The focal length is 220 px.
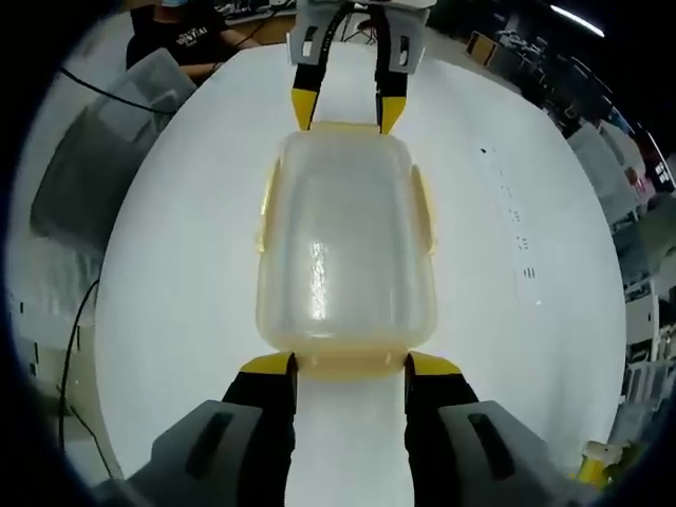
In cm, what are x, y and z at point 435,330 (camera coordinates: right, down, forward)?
(8.5, 7.0, 19.5)

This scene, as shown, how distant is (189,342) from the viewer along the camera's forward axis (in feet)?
0.559

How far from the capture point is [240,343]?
17.8cm

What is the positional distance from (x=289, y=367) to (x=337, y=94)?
39.6 centimetres

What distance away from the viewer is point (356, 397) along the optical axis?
0.170m

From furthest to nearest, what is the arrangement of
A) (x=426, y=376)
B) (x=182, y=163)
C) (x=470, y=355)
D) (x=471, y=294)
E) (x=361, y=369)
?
(x=182, y=163) > (x=471, y=294) > (x=470, y=355) > (x=361, y=369) > (x=426, y=376)

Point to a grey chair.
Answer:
(95, 169)

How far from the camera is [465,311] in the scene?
0.667 feet

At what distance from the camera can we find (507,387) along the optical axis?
17.5 centimetres

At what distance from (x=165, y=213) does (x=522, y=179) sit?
55.6cm

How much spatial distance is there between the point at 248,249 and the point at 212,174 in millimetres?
127

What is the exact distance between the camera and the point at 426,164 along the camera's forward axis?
0.265m

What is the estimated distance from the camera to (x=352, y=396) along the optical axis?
170 millimetres

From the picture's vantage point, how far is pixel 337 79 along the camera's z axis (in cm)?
33.4

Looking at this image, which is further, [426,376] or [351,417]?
[351,417]

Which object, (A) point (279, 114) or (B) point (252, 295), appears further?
(A) point (279, 114)

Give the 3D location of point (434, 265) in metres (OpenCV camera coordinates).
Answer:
(0.090, 0.009, 0.217)

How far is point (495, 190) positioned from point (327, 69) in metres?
0.411

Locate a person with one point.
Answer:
[181,37]
